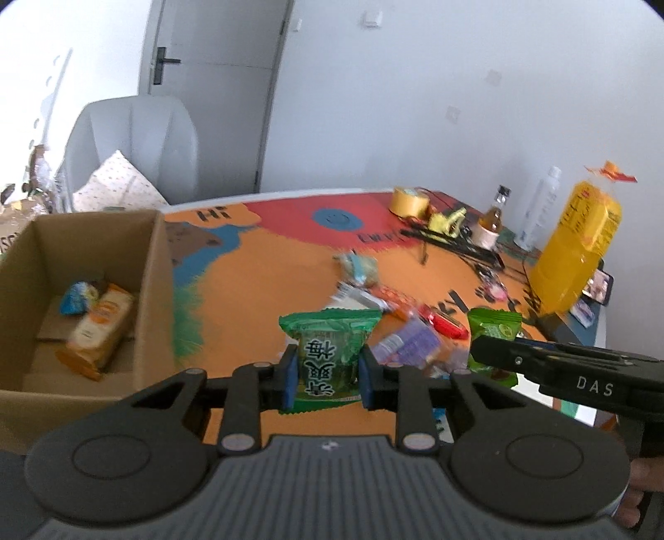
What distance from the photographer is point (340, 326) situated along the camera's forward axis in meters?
0.144

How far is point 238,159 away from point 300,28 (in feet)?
3.201

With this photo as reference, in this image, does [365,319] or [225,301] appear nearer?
[365,319]

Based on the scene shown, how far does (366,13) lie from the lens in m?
1.004

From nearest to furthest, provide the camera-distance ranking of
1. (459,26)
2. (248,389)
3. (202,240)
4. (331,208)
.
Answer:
(248,389)
(202,240)
(331,208)
(459,26)

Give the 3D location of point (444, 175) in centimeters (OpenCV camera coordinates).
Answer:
(39.4, -35.5, 97.5)

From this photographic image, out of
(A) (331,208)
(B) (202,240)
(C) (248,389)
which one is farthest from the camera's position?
(A) (331,208)

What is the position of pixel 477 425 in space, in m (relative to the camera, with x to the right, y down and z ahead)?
(0.035, 0.035, 0.062)

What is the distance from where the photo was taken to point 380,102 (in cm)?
111.9

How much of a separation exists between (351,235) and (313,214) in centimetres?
8.8

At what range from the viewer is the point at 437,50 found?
83.5 centimetres

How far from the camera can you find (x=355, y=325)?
0.145 meters

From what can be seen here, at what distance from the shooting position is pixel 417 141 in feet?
3.380

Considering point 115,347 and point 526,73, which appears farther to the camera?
point 526,73

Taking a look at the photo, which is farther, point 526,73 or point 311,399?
point 526,73

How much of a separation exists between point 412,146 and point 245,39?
130.9cm

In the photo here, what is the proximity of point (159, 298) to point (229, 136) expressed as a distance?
190.2 centimetres

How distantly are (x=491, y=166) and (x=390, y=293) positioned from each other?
2.399 ft

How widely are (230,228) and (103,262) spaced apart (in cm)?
22.6

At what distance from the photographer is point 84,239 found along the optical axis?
9.24 inches

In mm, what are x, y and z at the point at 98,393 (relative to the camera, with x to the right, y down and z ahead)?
(-189, 95, 188)

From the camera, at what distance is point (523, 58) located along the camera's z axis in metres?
0.611

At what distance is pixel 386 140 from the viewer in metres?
1.142
